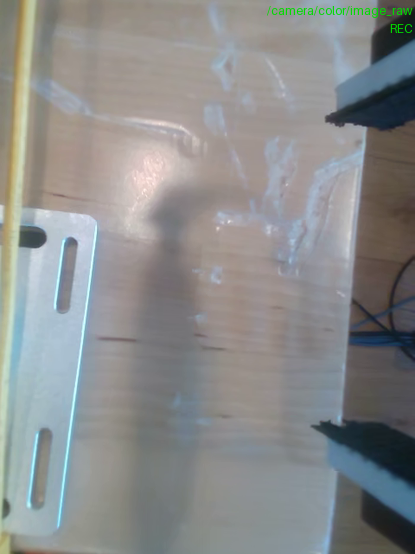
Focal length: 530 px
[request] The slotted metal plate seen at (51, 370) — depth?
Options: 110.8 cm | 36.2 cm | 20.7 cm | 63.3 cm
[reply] 20.7 cm
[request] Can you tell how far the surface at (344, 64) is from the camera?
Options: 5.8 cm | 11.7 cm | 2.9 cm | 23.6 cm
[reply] 23.6 cm
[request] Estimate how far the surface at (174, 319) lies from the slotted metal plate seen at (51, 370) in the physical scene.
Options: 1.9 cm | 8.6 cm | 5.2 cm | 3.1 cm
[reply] 5.2 cm
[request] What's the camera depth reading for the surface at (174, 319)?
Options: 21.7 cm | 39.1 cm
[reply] 21.7 cm
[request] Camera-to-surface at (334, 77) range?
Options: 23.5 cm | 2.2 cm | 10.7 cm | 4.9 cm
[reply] 23.5 cm
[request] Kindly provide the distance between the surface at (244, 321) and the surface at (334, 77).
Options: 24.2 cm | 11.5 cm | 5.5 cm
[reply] 11.5 cm
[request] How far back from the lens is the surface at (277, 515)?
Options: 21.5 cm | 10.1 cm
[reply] 21.5 cm
